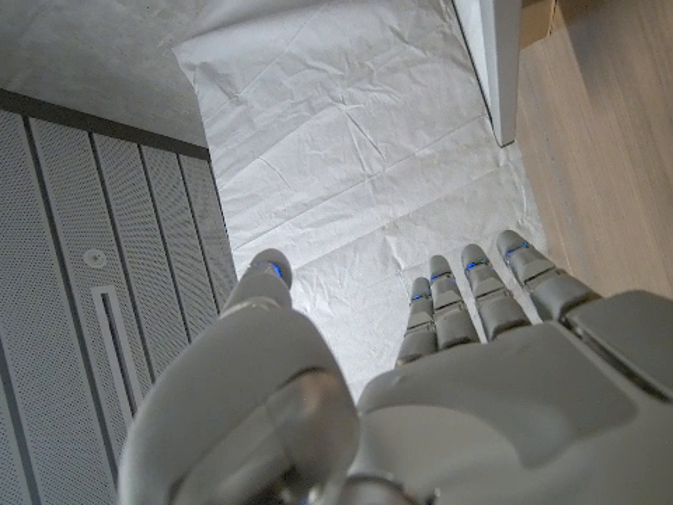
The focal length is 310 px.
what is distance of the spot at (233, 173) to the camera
Approximately 99.9 cm.
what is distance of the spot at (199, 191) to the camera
Approximately 192.8 cm.
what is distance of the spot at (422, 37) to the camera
Approximately 70.5 cm.
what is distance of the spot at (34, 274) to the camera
Approximately 120.7 cm.
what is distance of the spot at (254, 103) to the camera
Approximately 96.4 cm.
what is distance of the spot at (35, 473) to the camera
Approximately 104.9 cm.
